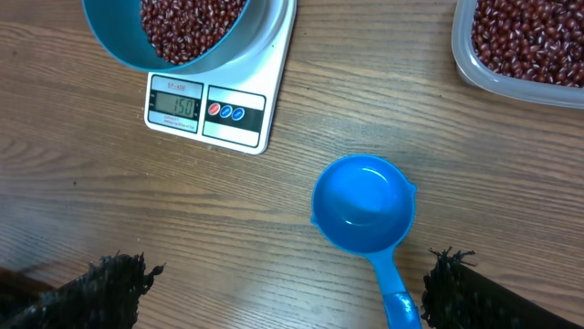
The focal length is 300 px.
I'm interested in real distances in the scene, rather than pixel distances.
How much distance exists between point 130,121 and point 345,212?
0.940 feet

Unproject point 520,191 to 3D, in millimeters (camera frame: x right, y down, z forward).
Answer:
(214, 26, 271)

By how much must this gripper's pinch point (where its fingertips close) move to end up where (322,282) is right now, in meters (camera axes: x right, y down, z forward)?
(0.036, 0.093, 0.222)

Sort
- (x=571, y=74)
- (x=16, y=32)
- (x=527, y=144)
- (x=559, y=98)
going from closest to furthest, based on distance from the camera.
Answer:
1. (x=559, y=98)
2. (x=571, y=74)
3. (x=527, y=144)
4. (x=16, y=32)

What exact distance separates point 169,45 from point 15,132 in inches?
12.15

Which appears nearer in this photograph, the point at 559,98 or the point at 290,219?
the point at 559,98

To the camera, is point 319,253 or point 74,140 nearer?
point 319,253

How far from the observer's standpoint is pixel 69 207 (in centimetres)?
39.8

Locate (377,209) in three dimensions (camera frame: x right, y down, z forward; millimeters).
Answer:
(84, 44, 280)

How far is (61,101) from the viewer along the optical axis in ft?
1.305

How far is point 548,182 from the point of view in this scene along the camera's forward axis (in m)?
0.265

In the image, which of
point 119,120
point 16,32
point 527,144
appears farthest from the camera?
point 16,32

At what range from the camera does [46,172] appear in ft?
1.334

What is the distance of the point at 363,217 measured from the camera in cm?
28.4

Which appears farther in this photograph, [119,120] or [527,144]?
[119,120]

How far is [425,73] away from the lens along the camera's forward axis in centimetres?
28.8

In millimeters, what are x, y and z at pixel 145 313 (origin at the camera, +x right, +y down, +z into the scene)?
(-182, 191, 372)

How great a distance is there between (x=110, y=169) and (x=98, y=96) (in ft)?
0.319

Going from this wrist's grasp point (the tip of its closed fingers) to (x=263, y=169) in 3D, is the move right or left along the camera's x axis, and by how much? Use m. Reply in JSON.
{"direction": "left", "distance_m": 0.029}

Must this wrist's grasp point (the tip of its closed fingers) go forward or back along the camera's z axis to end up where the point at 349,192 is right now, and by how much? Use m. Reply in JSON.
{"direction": "forward", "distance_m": 0.189}

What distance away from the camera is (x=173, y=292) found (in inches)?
14.21

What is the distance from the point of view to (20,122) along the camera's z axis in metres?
0.416

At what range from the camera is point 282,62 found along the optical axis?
1.001ft

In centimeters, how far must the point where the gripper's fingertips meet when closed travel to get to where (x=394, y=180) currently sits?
19.5

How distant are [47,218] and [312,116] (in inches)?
15.47

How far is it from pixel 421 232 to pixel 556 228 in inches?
4.49

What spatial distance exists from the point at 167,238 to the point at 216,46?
245 mm
